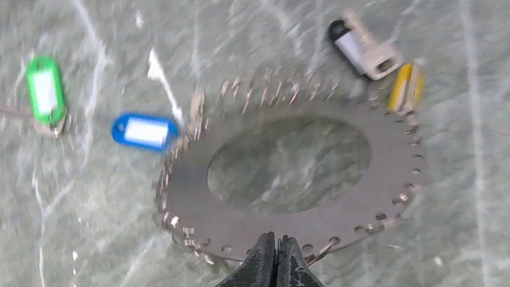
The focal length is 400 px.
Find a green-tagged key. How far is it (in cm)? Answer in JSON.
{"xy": [43, 74], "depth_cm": 26.9}
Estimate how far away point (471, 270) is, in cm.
24.9
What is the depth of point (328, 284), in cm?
25.2
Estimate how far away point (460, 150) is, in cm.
25.6
